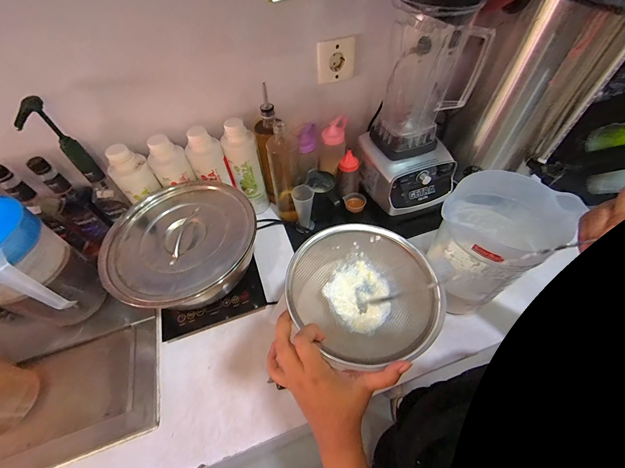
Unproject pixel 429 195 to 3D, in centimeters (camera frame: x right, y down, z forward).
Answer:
(28.1, -9.2, 67.4)

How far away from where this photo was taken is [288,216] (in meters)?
0.743

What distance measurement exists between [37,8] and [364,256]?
25.24 inches

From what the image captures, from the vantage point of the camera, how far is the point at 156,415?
0.507 meters

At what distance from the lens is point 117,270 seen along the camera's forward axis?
1.635ft

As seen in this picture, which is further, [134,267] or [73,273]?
[73,273]

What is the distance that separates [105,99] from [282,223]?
18.18 inches

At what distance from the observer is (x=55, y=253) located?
0.532m

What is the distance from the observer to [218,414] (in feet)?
1.670

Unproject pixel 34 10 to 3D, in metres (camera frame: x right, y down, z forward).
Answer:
(-0.436, -0.352, 0.438)

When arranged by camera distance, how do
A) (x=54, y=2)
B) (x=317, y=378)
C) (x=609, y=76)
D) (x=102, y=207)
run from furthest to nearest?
(x=102, y=207) → (x=609, y=76) → (x=54, y=2) → (x=317, y=378)

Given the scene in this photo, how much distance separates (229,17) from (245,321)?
0.595 meters

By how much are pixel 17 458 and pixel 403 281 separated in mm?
720

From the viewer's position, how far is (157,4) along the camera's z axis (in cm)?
48.0

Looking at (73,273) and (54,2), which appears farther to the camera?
(73,273)

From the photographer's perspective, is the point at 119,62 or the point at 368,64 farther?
the point at 368,64

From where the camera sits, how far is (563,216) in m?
0.435

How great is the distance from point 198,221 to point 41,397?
0.487 m

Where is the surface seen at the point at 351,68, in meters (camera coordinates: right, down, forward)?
(0.092, -0.389, 0.655)

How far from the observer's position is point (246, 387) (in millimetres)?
529

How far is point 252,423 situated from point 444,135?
0.763 metres

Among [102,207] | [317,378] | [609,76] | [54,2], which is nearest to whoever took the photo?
[317,378]

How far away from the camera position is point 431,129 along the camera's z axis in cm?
62.9
